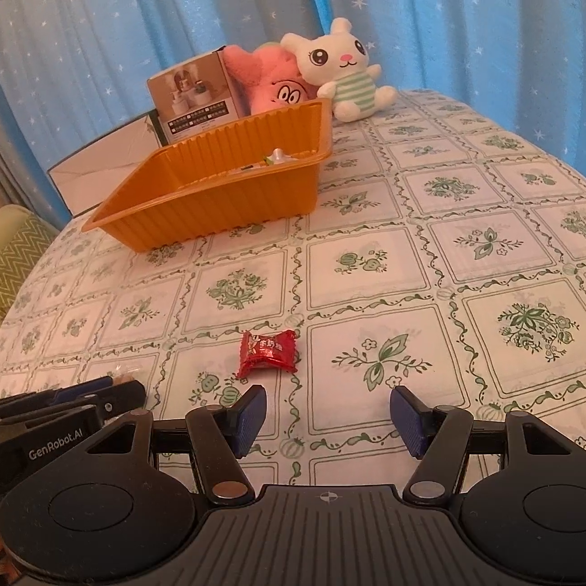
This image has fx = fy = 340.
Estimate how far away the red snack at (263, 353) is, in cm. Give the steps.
True span ≈ 3.4 cm
Edge pixels: (240, 354), (295, 353)
Span in the image = √((295 - 240)² + (354 - 353)²) = 55 px
Distance from the camera = focal length · true span / span in the image = 340 · 3.4 / 55 = 21.0 cm
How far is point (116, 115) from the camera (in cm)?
73.6
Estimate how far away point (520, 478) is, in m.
0.054
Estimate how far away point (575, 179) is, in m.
0.273
